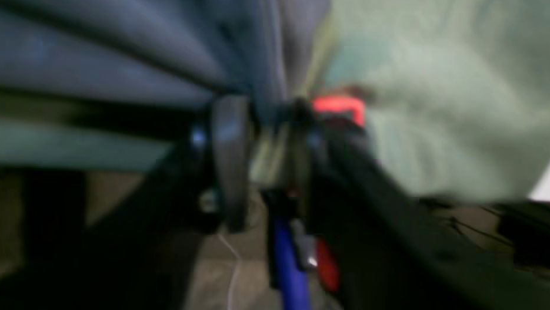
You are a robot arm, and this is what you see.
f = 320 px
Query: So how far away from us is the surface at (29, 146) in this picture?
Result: Approx. 11.3 centimetres.
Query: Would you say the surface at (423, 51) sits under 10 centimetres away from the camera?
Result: No.
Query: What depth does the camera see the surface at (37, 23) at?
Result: Approx. 10.0 centimetres.
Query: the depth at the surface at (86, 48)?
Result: Approx. 10.6 centimetres.
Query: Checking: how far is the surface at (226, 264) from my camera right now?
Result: Approx. 99.0 centimetres.
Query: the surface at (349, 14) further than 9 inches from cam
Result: No.
